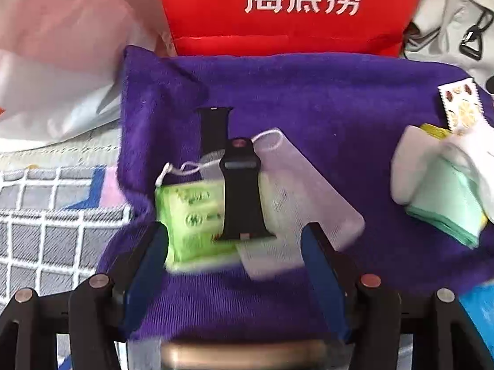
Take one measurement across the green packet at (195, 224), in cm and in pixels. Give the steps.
Real size ~ 5.4 cm
Edges: (188, 182), (203, 269)
Apparent size = sqrt((203 - 188)**2 + (269 - 182)**2) = 88 px
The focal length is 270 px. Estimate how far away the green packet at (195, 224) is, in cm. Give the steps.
Depth = focal length * real size / apparent size = 270 * 5.4 / 88 = 16.6 cm
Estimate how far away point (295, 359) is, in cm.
9.4
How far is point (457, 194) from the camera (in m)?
0.154
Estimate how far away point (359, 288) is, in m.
0.070
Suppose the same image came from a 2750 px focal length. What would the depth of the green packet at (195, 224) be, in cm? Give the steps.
Depth = focal length * real size / apparent size = 2750 * 5.4 / 88 = 168.8 cm
